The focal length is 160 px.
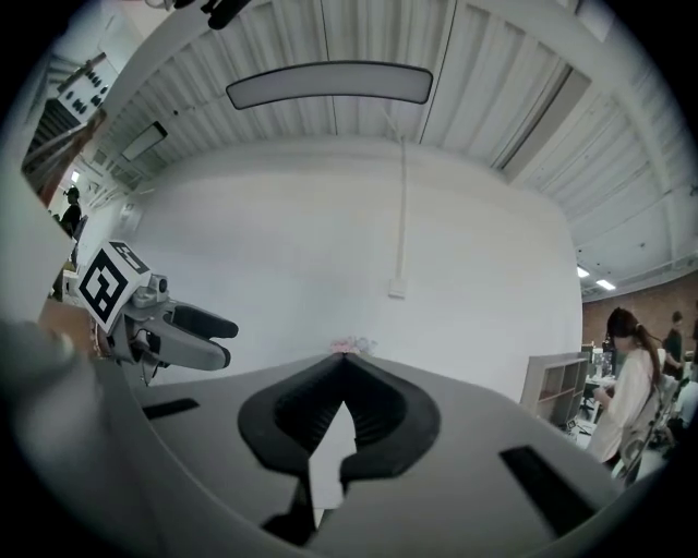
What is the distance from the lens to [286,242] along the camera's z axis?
933 mm

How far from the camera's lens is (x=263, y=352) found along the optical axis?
776 mm

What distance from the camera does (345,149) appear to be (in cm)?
112.4

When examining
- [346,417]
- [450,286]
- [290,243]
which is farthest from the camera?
[290,243]

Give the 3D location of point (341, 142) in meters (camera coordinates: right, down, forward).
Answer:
(-0.051, -1.119, 1.156)

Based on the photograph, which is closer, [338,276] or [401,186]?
[338,276]

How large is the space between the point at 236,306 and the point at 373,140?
1614 mm

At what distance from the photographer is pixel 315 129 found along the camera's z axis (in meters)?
1.157

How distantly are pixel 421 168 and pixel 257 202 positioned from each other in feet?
4.010

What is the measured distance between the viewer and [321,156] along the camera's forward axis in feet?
3.663

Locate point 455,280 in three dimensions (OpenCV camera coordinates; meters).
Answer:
(0.604, 0.026, 0.833)

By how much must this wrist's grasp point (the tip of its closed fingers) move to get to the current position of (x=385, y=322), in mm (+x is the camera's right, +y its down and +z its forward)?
(195, 178, 690)

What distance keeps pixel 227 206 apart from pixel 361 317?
1260 mm

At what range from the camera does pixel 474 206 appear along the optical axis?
95.4 centimetres

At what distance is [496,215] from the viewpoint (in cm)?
93.3

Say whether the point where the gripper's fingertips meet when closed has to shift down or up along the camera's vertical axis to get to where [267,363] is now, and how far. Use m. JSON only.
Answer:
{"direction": "down", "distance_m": 0.408}

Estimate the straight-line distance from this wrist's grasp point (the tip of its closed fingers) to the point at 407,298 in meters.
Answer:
0.785

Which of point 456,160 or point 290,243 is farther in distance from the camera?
point 456,160

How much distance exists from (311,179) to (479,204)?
4.029ft

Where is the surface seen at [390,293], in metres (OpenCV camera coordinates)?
(0.216, 0.089, 0.810)

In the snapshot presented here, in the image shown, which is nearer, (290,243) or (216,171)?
(290,243)

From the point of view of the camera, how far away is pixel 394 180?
1.020m

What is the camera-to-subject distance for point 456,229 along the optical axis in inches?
35.86

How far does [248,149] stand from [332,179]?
1042 millimetres

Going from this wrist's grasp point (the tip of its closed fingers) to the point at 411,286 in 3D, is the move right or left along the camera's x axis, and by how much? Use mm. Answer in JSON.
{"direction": "right", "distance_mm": 344}

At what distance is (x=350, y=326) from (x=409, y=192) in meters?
0.919

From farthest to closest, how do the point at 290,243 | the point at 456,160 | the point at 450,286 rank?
the point at 456,160, the point at 290,243, the point at 450,286
